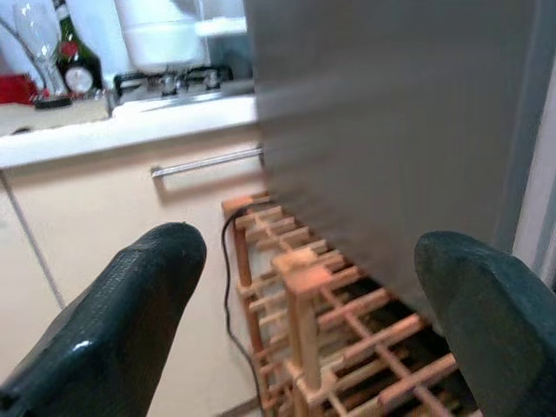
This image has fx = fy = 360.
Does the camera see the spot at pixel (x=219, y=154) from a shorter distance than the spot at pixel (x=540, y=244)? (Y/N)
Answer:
N
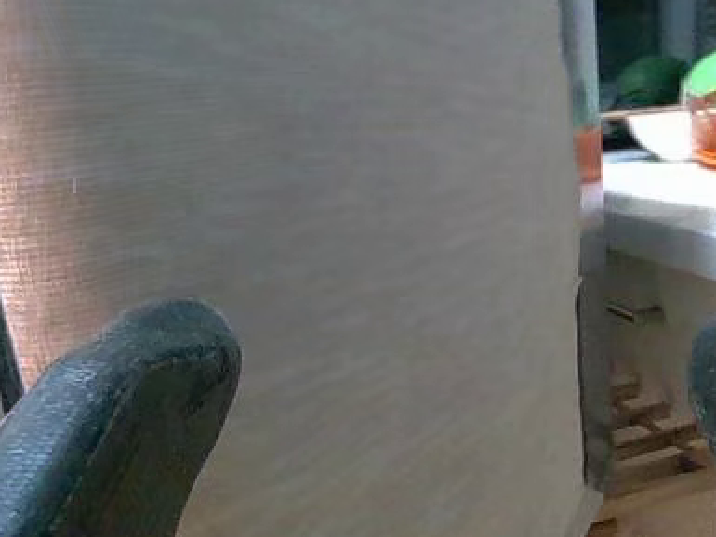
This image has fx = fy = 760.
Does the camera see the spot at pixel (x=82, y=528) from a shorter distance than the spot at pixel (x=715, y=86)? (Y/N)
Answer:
Y
